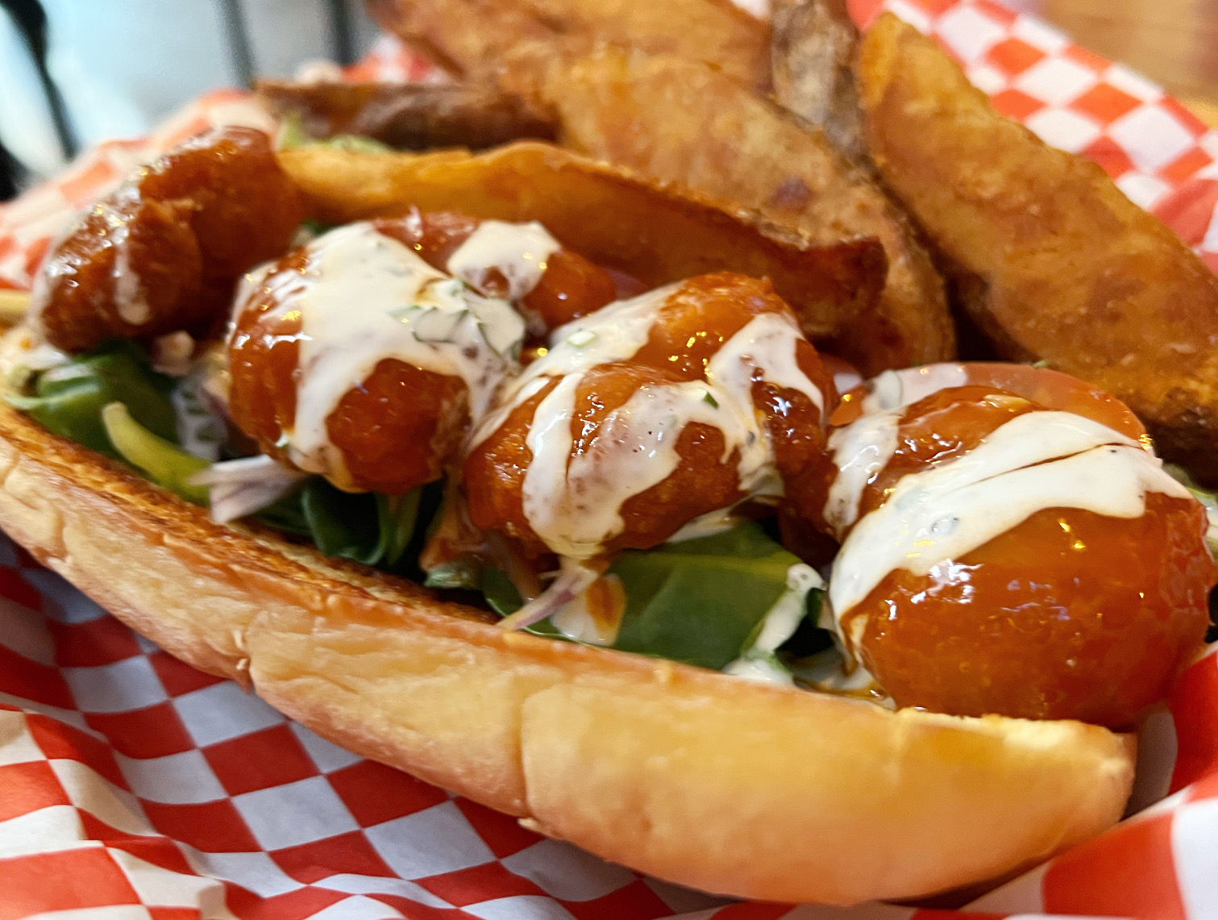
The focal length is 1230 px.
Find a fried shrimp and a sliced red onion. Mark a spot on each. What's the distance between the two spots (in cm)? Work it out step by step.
Fried shrimp: pixel (168, 243), depth ≈ 16.4 cm
Sliced red onion: pixel (246, 485), depth ≈ 16.6 cm
Gap across the image ≈ 3.4 cm
Depth gap = 16.6 − 16.4 = 0.2 cm
Total distance = √(gap across the image² + depth gap²) = √(3.4² + 0.2²) = 3.4 cm
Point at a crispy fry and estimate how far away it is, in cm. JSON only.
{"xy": [596, 219], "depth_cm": 17.0}
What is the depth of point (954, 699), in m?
0.127
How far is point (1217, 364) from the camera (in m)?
0.150
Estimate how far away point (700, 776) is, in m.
0.122
